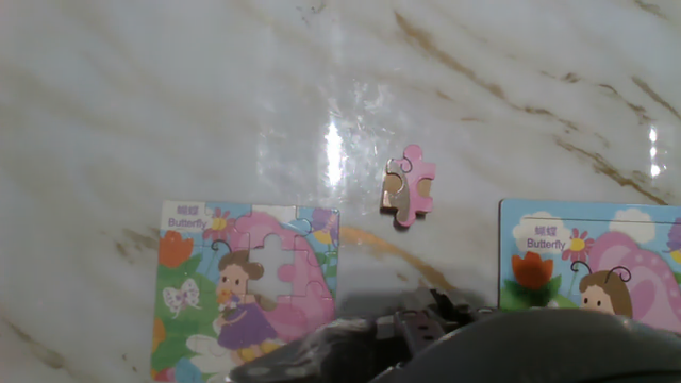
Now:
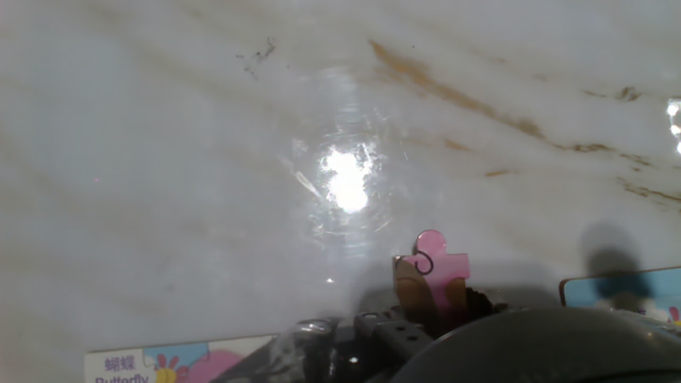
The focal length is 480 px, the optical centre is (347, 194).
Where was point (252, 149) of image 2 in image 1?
[299, 76]
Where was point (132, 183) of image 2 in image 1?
[211, 88]
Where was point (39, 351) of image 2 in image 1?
[132, 194]
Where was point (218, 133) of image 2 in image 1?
[277, 61]
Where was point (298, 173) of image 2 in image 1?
[330, 99]
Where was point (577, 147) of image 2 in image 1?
[528, 109]
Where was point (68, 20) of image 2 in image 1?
out of view
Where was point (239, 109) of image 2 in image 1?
[294, 46]
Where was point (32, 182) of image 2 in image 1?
[140, 76]
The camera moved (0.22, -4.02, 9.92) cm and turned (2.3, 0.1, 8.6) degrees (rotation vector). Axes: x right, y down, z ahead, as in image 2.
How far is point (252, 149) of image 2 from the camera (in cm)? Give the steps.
Same point in image 1: (299, 76)
Lens distortion: small
Corrected for the turn = (299, 76) rotated by (-2.3, -0.1, -8.6) degrees = (283, 105)
Shift in y = 105 - 149 = -44 px
Pixels from centre = 105 - 194 = -89 px
Depth = (focal length * move down - pixels from centre * move ahead) / shift = (480 * (-4.02) - (-89) * 9.92) / (-44) = (-1929.6 - (-882.88)) / (-44) = -1046.72 / (-44) = 23.8 cm
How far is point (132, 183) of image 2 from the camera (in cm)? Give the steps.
Same point in image 1: (211, 88)
Lens distortion: small
Corrected for the turn = (211, 88) rotated by (-2.3, -0.1, -8.6) degrees = (198, 129)
Shift in x = 198 - 132 = 66 px
Pixels from centre = 198 - 347 = -149 px
Depth = (focal length * move right - pixels from centre * move ahead) / shift = (480 * 0.22 - (-149) * 9.92) / 66 = (105.6 - (-1478.08)) / 66 = 1583.68 / 66 = 24.0 cm
